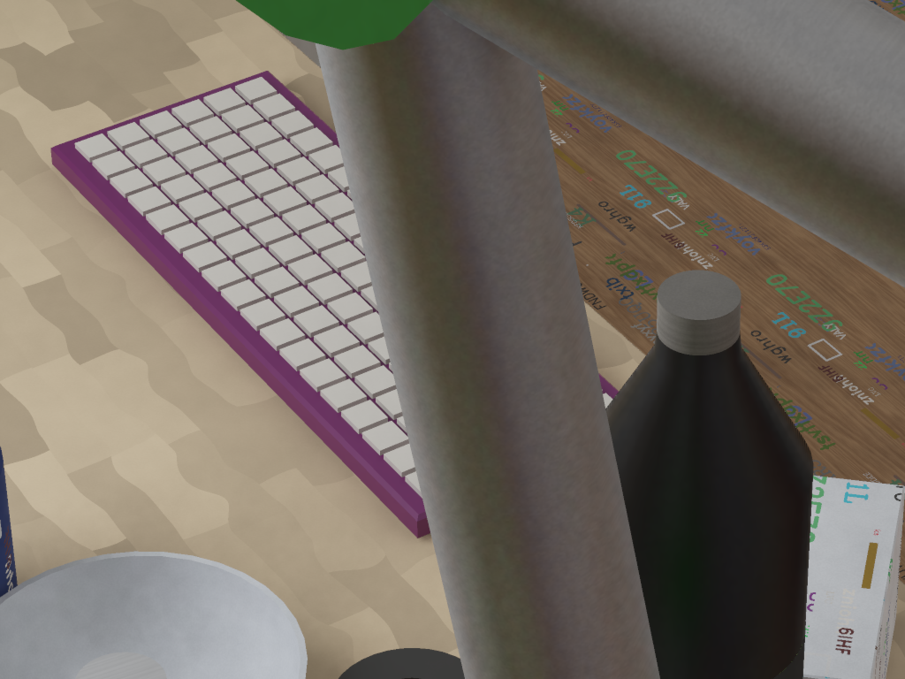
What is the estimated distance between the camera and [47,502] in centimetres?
178.2

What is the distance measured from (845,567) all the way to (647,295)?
168.2cm

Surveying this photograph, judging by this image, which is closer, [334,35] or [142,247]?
[334,35]

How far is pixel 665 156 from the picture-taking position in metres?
3.46

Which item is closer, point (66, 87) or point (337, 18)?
point (337, 18)

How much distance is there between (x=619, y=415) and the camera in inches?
55.43

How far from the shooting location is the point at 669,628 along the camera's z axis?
1421 mm

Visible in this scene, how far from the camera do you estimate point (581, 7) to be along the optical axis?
1.07 metres

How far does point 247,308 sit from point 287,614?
0.26 m

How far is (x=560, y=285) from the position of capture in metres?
1.17

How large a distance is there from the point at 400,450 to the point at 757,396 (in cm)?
40.7

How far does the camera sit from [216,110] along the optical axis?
2.01 m

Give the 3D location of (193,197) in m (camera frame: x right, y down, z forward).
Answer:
(-0.130, -0.072, 1.944)

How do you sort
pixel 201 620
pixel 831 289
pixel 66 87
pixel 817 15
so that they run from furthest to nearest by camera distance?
1. pixel 831 289
2. pixel 66 87
3. pixel 201 620
4. pixel 817 15

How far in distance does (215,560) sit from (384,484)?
86mm

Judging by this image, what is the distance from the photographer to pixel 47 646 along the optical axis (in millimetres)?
1677

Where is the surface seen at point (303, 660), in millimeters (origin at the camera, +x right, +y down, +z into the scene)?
(-63, 136, 1628)
